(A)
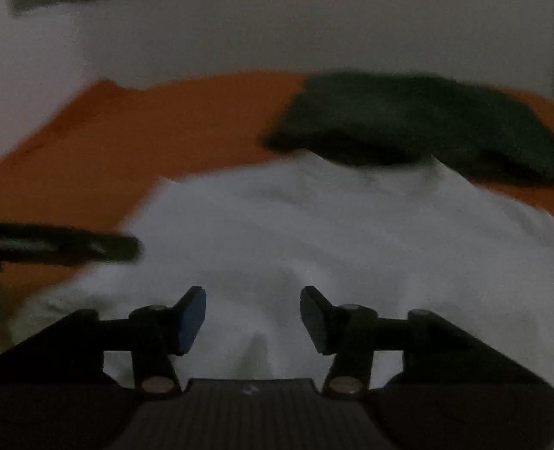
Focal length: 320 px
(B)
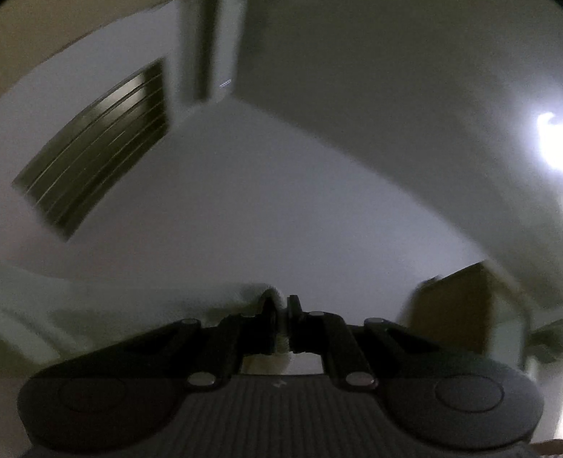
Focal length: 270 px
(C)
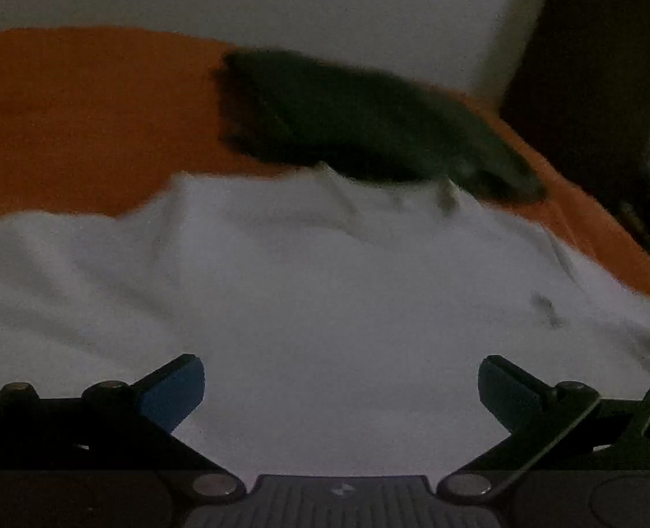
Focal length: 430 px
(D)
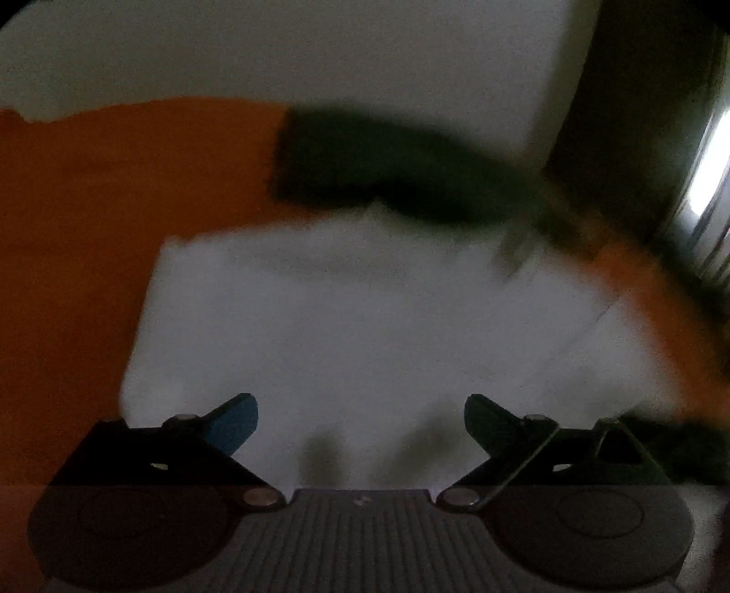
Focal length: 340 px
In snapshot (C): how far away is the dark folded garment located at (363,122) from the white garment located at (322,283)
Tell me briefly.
My estimate is 26.6 cm.
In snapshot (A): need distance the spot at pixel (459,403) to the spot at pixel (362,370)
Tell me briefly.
roughly 2.4 cm
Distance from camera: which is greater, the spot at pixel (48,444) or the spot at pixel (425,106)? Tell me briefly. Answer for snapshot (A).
The spot at pixel (425,106) sits farther back.
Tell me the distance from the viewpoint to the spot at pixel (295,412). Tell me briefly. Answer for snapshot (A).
I'd say 5.0 cm.
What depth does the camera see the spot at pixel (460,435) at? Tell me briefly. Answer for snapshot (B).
3.1 cm, roughly.
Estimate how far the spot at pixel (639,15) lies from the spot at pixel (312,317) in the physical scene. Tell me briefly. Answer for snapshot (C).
145.6 cm
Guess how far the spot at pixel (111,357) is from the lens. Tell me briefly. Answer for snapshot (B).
It's 5.8 cm away.
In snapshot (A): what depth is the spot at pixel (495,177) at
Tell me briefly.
About 35.7 cm from the camera.
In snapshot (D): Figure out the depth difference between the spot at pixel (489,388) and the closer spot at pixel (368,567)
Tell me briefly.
17.2 cm more distance.
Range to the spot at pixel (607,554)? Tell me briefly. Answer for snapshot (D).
Around 3.8 cm.
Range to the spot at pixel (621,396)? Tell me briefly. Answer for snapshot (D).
That's 24.0 cm.
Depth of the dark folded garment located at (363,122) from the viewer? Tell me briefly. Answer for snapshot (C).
It's roughly 52.6 cm from the lens.
